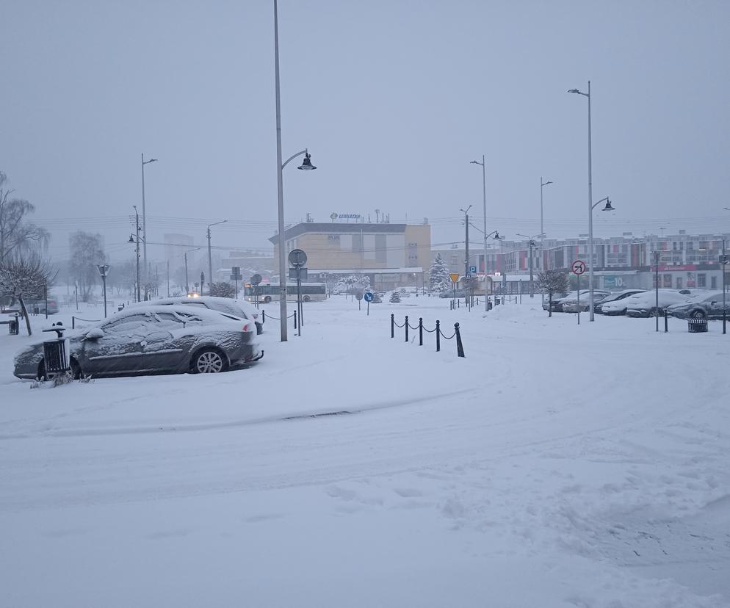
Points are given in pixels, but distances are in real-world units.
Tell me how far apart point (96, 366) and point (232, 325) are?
2675 millimetres

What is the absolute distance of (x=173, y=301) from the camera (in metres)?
16.8

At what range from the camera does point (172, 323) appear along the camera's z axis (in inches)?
420

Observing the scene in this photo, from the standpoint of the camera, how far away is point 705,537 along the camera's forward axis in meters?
4.02

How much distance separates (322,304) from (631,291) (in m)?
32.5

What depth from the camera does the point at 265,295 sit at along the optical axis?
63.7 meters

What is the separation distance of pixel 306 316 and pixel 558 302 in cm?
1716

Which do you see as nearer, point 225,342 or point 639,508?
point 639,508

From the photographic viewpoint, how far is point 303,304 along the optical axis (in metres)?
57.8

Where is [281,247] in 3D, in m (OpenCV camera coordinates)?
(-2.73, -1.84, 17.14)

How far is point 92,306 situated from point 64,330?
5556 cm

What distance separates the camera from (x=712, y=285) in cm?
7244

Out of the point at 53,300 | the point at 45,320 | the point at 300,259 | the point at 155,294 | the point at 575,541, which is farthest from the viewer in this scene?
the point at 155,294

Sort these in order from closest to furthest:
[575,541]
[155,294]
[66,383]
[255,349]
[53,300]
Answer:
1. [575,541]
2. [66,383]
3. [255,349]
4. [53,300]
5. [155,294]

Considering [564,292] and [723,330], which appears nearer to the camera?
[723,330]

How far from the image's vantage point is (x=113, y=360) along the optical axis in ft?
33.5

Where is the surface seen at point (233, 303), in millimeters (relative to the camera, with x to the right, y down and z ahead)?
(-4224, -12, 16844)

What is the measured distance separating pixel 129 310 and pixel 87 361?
1.30 metres

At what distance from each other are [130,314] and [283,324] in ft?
21.6

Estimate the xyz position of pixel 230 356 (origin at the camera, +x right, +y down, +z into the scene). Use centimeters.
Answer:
(-278, 109, 1086)

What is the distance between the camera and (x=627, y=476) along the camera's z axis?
5.10 metres

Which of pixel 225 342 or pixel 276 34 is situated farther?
pixel 276 34

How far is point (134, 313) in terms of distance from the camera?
420 inches
